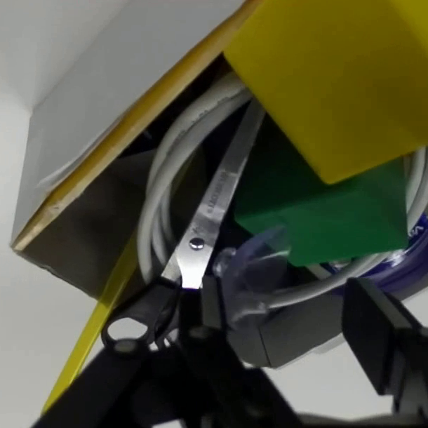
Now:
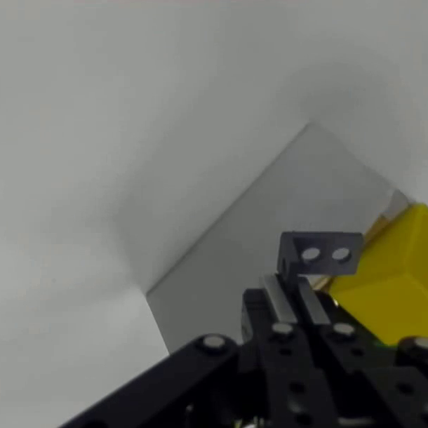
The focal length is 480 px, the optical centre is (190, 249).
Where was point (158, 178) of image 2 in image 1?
out of view
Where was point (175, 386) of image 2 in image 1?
on the gripper
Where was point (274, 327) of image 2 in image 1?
on the gripper
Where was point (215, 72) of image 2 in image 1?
out of view
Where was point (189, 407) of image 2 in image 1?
on the gripper
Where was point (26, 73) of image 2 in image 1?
out of view
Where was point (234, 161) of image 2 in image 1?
out of view
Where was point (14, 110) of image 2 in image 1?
out of view
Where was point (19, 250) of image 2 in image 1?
out of view
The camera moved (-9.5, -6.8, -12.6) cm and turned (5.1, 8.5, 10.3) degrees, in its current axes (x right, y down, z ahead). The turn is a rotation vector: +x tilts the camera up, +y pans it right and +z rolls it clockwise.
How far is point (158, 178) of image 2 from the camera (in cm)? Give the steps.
In image 1: out of view, so can't triangulate
Depth by eye ≈ 30.3 cm
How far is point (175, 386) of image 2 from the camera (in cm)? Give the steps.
In image 1: it moves with the camera, so can't triangulate
Depth by eye ≈ 10.3 cm
